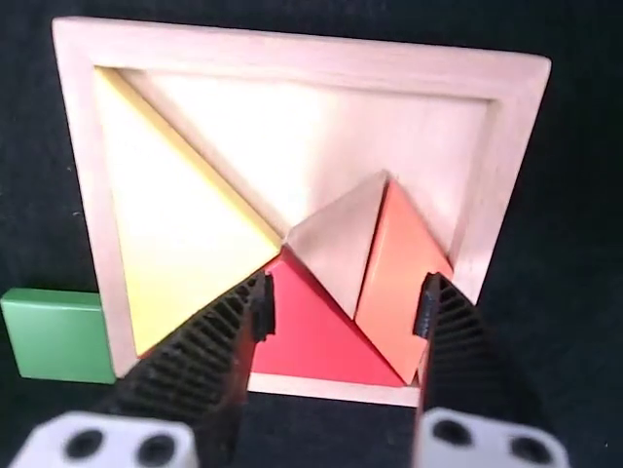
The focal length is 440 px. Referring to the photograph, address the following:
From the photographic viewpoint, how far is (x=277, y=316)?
14.7cm

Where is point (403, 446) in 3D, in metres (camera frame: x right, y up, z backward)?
(0.041, -0.092, -0.186)

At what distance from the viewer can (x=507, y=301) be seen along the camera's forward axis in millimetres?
152

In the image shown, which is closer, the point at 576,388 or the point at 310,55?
the point at 310,55

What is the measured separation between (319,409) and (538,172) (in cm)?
12.0

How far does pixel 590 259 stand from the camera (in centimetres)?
14.2

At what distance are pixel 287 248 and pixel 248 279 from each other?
0.074ft

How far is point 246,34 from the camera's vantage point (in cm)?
11.3

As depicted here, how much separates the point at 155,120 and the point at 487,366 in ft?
0.338

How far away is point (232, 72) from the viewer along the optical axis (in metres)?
0.118

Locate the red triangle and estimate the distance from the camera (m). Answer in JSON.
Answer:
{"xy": [316, 335], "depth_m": 0.150}

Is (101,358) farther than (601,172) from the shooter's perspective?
Yes

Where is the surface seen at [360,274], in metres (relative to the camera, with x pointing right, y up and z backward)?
(0.018, -0.015, -0.142)

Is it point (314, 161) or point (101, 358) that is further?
point (101, 358)

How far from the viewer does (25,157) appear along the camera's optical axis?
0.452 feet

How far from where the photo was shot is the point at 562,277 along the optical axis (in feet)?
0.478

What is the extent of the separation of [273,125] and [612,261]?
0.116 m

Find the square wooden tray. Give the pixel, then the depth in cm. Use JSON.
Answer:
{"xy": [291, 58], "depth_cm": 11.8}

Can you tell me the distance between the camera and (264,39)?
0.115 m
